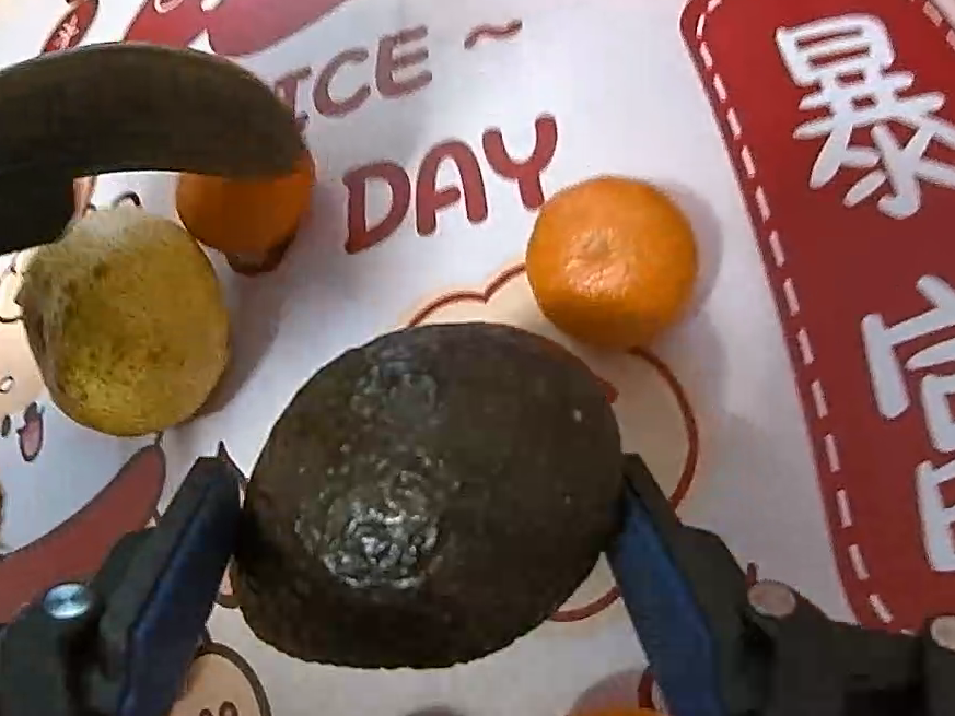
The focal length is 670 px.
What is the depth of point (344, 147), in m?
0.217
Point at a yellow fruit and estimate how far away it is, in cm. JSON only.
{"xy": [126, 309], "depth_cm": 16.1}
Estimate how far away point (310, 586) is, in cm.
9.0
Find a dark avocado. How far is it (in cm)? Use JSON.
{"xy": [435, 486], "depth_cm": 8.8}
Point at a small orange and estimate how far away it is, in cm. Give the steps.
Position in the image: (612, 255)
Endpoints: (590, 345), (632, 179)
Apparent span = √((632 − 590)² + (345 − 179)²) = 171 px
True span ≈ 3.7 cm
Distance from the camera = focal length × true span ÷ apparent span = 670 × 3.7 ÷ 171 = 14.5 cm
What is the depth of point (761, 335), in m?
0.143
